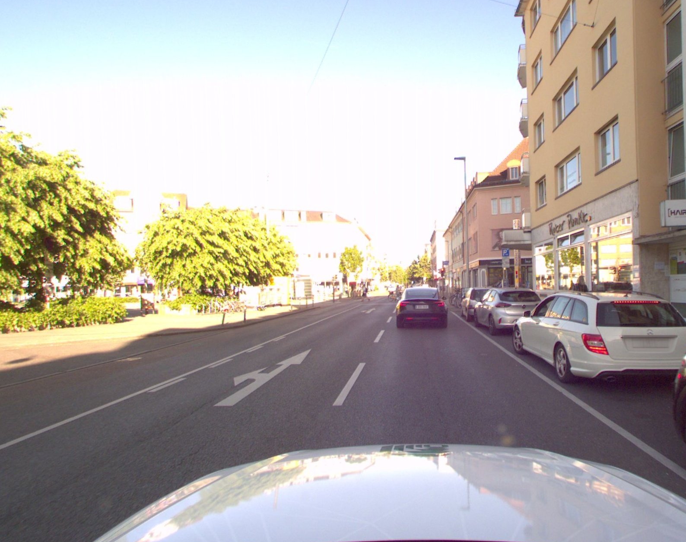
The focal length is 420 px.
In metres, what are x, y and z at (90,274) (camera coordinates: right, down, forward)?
(-10.91, 0.22, 20.63)

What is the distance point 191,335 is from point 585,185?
52.0 feet

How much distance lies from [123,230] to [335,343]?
50.7 ft

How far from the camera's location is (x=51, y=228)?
719 inches

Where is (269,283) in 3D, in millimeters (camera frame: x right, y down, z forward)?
(-5664, 1061, 35810)

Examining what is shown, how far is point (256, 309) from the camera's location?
3051 centimetres

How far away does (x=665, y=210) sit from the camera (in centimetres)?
859

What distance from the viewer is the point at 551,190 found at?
18.9 meters

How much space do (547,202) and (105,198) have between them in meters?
20.4

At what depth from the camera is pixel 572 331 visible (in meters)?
5.77

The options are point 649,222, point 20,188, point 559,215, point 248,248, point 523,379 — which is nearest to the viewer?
point 523,379

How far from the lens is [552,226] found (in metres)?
18.9

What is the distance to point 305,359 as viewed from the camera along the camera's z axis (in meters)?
9.04

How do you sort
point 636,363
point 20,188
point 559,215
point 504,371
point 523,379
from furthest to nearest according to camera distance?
point 559,215, point 20,188, point 504,371, point 523,379, point 636,363

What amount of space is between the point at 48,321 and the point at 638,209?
21.8m

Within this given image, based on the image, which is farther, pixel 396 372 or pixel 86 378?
pixel 86 378

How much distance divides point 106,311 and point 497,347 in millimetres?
17927

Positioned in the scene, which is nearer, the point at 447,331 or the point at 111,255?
the point at 447,331

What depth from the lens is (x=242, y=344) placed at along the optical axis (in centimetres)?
1261

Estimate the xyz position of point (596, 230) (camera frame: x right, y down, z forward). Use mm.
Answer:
(9740, -1521, 14741)

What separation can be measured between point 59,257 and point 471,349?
18704mm

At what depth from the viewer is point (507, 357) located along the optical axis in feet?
27.1

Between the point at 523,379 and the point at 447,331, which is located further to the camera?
the point at 447,331
